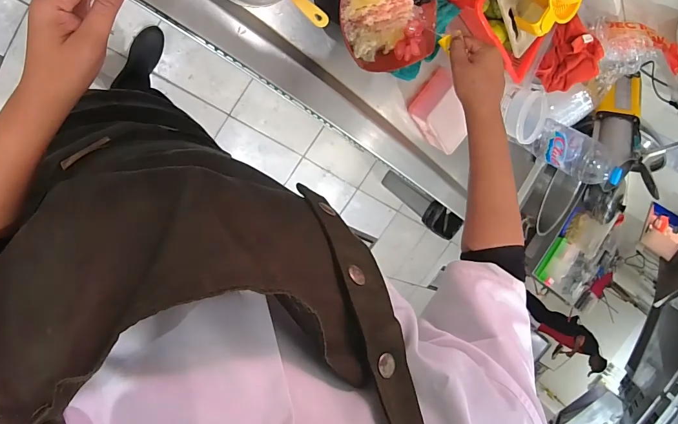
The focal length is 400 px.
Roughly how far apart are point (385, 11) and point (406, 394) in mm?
431

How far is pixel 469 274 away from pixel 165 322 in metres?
0.31

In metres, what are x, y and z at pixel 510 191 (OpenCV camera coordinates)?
(0.194, -0.017, 0.420)

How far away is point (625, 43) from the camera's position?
667 millimetres

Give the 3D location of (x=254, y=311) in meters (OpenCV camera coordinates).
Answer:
(-0.040, 0.050, 0.190)

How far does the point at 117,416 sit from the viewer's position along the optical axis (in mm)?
138

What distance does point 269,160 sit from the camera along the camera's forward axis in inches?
60.39

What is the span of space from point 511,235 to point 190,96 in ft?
3.83

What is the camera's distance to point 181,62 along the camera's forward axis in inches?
44.00

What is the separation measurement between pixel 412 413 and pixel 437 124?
20.73 inches

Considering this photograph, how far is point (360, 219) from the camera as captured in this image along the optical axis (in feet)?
6.83

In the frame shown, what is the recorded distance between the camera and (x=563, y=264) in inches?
67.72

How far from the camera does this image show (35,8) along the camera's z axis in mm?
166

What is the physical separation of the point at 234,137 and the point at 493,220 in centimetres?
117.6

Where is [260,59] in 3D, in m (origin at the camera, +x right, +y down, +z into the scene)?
(-0.098, -0.193, 0.473)

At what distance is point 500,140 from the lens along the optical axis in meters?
0.42

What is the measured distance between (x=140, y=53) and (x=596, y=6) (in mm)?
1231

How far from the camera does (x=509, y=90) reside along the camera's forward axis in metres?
0.66
